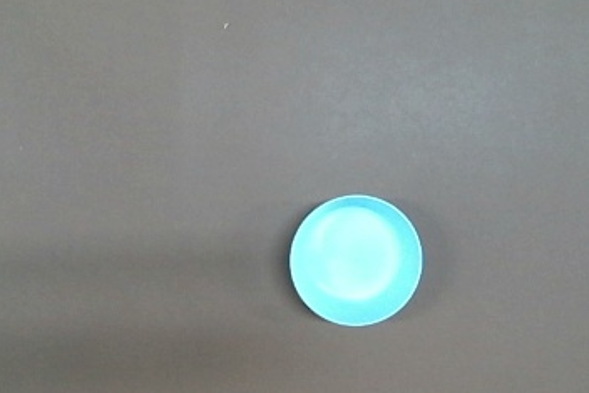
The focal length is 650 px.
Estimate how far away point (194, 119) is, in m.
0.617
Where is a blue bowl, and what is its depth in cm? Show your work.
Location: (357, 248)
Edges: (290, 260), (422, 260)
Size in pixels = 422 - 290 = 132 px
True size ≈ 12.3 cm
Depth = focal length · true size / size in pixels = 650 · 12.3 / 132 = 60.6 cm
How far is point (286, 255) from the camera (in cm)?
63.2
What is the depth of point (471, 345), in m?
0.639
